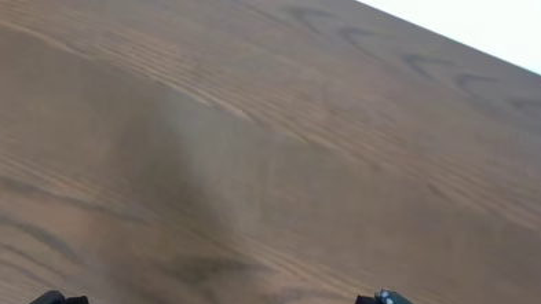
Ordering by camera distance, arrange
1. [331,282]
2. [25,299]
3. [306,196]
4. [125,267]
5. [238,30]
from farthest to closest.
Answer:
[238,30] → [306,196] → [331,282] → [125,267] → [25,299]

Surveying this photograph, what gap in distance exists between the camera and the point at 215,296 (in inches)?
17.34

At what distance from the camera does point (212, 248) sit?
1.532 ft

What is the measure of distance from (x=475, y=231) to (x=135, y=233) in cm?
42.5

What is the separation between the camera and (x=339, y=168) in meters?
0.582

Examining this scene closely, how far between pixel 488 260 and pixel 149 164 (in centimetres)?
42.9

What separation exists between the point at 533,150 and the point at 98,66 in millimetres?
650

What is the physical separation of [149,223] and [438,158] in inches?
16.18

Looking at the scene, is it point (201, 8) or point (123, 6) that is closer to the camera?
point (123, 6)

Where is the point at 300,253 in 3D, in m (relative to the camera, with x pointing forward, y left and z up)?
(0.498, -0.032, -0.112)

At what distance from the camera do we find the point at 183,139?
20.89 inches

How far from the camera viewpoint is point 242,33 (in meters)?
0.669

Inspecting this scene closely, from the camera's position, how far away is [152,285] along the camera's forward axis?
0.426 m

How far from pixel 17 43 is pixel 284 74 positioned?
0.356m

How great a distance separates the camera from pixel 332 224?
53.2 cm

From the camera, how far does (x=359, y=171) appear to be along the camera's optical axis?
23.30 inches

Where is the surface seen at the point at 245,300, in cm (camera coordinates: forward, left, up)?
(44.8, 2.6, -15.0)

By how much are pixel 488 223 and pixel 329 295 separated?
26.1 cm

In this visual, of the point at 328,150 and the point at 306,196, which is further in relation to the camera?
the point at 328,150

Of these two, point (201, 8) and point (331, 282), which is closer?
point (331, 282)

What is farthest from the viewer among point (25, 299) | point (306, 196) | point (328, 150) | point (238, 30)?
point (238, 30)

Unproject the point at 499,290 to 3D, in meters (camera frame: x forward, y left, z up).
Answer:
(0.556, -0.270, -0.166)

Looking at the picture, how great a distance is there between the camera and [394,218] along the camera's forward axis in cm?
56.6
